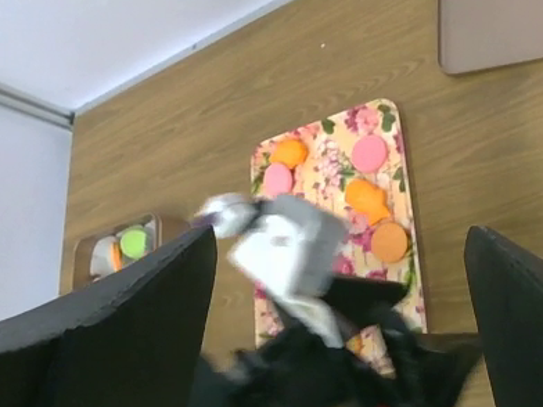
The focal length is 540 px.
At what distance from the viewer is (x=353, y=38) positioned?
67.0 cm

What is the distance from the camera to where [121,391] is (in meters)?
0.096

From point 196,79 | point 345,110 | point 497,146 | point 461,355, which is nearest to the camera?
point 461,355

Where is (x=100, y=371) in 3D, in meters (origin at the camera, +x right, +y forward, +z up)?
(-0.026, 0.088, -0.026)

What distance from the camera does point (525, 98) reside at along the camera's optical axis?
511mm

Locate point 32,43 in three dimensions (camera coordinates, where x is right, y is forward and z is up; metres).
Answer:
(-0.369, 0.882, 0.250)

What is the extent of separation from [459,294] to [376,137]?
0.198 metres

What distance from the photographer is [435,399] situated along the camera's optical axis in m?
0.298

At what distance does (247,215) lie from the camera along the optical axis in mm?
271

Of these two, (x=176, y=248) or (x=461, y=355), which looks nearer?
(x=176, y=248)

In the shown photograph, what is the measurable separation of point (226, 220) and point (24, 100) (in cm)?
89.1

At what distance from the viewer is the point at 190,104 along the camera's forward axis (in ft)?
2.770

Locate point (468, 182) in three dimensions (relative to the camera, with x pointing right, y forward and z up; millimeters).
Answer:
(199, 529, 22)

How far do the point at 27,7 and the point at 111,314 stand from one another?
829 millimetres

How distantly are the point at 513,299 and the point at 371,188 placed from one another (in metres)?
0.482

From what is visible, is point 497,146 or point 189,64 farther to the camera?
point 189,64

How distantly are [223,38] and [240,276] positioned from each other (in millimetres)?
371

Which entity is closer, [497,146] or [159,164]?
[497,146]

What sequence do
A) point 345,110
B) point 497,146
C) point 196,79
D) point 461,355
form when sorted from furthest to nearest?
point 196,79, point 345,110, point 497,146, point 461,355

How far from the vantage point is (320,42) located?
2.312 feet

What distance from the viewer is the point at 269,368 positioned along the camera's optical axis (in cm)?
28.8

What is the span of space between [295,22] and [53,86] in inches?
19.32

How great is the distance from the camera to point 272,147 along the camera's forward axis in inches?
27.69
